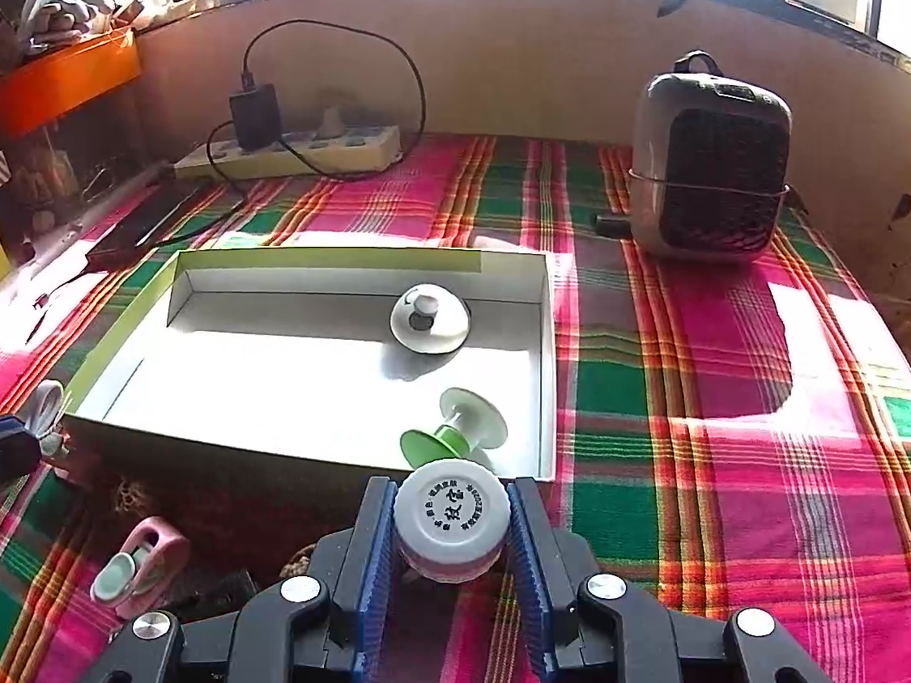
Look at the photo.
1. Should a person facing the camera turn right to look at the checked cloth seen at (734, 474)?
no
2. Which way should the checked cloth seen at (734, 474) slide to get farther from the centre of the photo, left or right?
right
